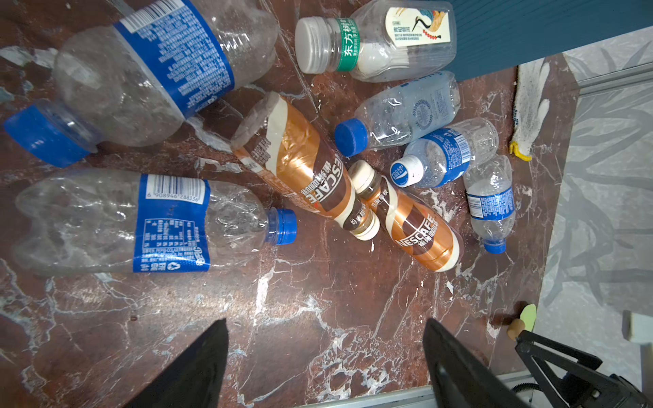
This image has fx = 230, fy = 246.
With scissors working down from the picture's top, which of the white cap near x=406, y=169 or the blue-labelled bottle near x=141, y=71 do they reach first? the blue-labelled bottle
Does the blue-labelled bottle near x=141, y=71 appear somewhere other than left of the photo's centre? no
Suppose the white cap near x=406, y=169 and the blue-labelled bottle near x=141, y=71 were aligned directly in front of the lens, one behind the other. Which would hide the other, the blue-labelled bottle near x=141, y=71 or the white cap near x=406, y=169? the blue-labelled bottle
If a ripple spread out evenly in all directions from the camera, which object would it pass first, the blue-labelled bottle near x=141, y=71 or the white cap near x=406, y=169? the blue-labelled bottle
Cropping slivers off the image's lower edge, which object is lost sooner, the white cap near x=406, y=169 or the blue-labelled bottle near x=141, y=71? the white cap
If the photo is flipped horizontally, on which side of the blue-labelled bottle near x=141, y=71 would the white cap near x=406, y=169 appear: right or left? left
